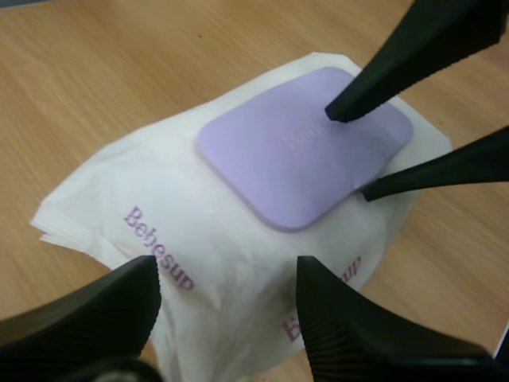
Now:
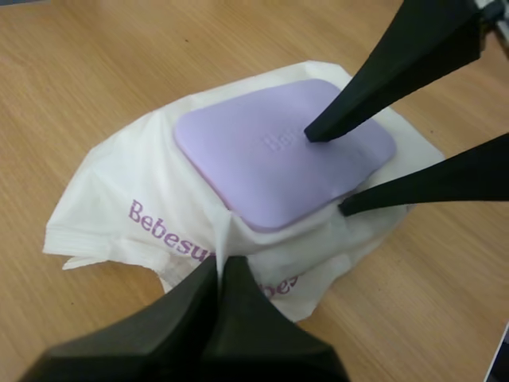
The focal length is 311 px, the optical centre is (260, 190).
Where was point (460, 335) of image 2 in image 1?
[468, 317]
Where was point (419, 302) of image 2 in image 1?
[429, 287]
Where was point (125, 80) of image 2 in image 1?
[142, 76]
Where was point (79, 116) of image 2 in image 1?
[101, 111]
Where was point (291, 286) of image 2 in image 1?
hidden
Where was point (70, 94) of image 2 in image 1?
[91, 89]
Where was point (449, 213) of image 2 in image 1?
[458, 202]
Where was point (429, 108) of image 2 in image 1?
[438, 100]
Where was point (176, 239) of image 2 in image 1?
moved
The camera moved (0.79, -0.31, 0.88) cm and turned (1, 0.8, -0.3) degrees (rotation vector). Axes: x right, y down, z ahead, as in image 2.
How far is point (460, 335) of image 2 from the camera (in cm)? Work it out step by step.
Same point in image 1: (468, 317)
Lens distortion: small
With the camera's turn undone = (468, 317) rotated by (-1, -0.8, 0.3) degrees = (463, 323)
Shift in y = 323 - 335 = -12 px
Pixels from centre = 323 - 190 = 133 px
Depth = (focal length * move down - pixels from centre * move ahead) / shift = (311 * (-0.31) - 133 * 0.88) / (-12) = (-96.41 - 117.04) / (-12) = -213.45 / (-12) = 17.8 cm
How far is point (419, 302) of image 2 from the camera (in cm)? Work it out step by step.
Same point in image 1: (429, 287)
Lens distortion: small
With the camera's turn undone = (429, 287) rotated by (-1, -0.8, 0.3) degrees = (424, 293)
Shift in y = 293 - 302 = -9 px, too small to triangulate
Depth ≈ 19.2 cm
